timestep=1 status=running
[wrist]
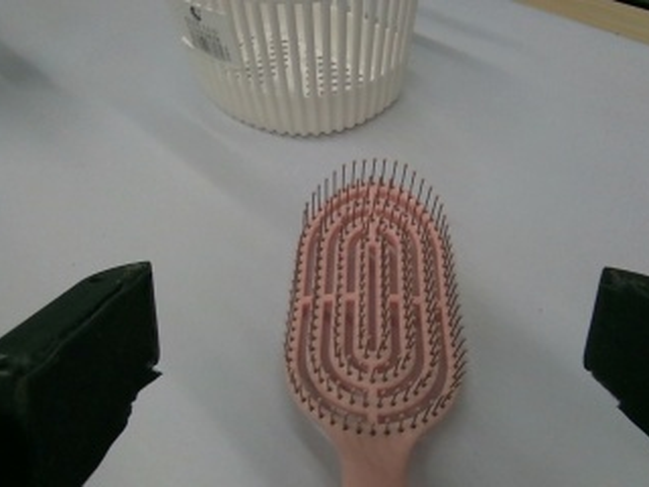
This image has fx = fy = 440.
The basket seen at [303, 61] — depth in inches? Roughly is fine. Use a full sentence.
The distance between the lens and the basket seen at [303, 61] is 9 inches.
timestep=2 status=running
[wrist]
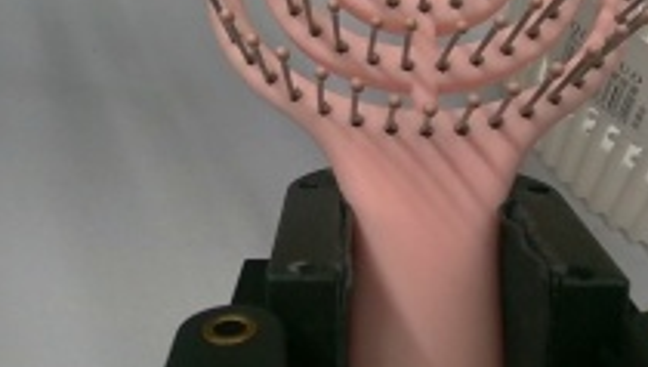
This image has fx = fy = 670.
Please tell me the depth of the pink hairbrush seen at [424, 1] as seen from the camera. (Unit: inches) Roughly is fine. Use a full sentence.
The camera sees the pink hairbrush seen at [424, 1] at a depth of 3 inches.
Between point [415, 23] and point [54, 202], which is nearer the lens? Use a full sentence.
From the camera's viewpoint, the closer of point [54, 202] and point [415, 23] is point [415, 23].
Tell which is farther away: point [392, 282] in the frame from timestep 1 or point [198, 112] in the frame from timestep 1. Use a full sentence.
Comparing point [198, 112] in the frame from timestep 1 and point [392, 282] in the frame from timestep 1, the more distant object is point [198, 112] in the frame from timestep 1.
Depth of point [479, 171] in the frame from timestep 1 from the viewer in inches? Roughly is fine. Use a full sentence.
By my estimate, point [479, 171] in the frame from timestep 1 is 10 inches from the camera.
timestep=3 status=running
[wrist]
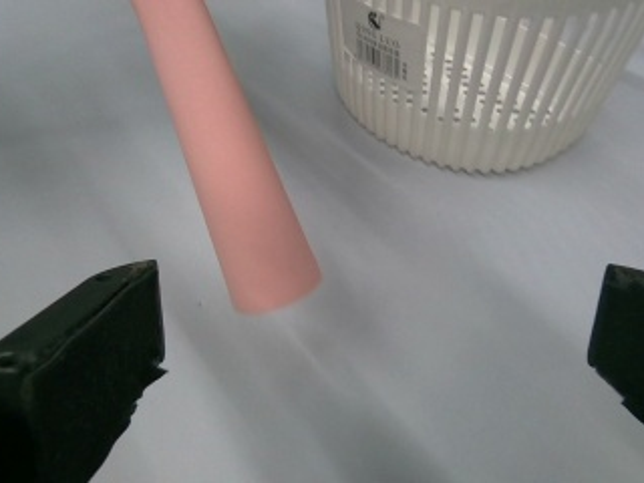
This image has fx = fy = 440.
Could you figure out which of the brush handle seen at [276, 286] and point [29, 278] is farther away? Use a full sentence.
Ranking the brush handle seen at [276, 286] and point [29, 278] by depth, the farther comes out as point [29, 278].
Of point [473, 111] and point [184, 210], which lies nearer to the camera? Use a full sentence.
Between point [184, 210] and point [473, 111], the nearer to the camera turns out to be point [473, 111].
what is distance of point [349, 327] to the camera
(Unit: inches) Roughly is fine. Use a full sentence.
In camera coordinates, point [349, 327] has a depth of 7 inches.
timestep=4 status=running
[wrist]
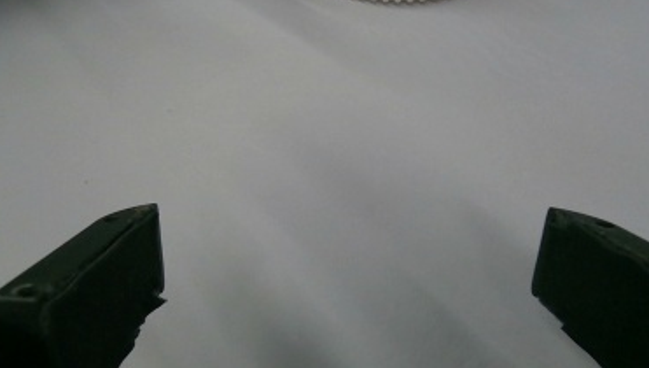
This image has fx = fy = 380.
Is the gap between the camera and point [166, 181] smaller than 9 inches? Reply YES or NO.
YES
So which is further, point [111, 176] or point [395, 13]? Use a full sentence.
Between point [111, 176] and point [395, 13], the greater distance from the camera belongs to point [395, 13].
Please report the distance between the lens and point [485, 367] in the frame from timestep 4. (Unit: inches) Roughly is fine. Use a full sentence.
The estimated depth of point [485, 367] in the frame from timestep 4 from the camera is 4 inches.
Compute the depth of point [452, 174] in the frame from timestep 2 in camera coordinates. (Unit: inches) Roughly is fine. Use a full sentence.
Point [452, 174] in the frame from timestep 2 is at a depth of 3 inches.
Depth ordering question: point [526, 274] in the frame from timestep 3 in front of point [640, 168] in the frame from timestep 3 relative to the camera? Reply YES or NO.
YES
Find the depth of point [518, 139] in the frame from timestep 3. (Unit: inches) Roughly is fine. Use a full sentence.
From where the picture was taken, point [518, 139] in the frame from timestep 3 is about 8 inches away.
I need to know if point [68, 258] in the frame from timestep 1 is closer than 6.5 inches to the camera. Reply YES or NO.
NO
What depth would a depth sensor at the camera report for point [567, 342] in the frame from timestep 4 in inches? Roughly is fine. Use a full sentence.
The z-distance from the camera to point [567, 342] in the frame from timestep 4 is 4 inches.
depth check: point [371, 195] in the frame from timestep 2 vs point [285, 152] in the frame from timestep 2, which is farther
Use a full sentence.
Looking at point [371, 195] in the frame from timestep 2 and point [285, 152] in the frame from timestep 2, the one further back is point [285, 152] in the frame from timestep 2.
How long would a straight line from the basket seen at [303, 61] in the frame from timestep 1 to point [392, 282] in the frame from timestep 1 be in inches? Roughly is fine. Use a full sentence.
The straight-line distance between the basket seen at [303, 61] in the frame from timestep 1 and point [392, 282] in the frame from timestep 1 is 5 inches.
